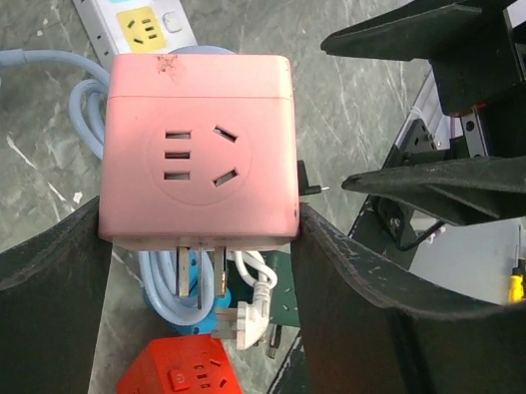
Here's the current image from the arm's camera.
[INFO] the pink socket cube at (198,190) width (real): 5.4 cm.
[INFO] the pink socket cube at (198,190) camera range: 11.9 cm.
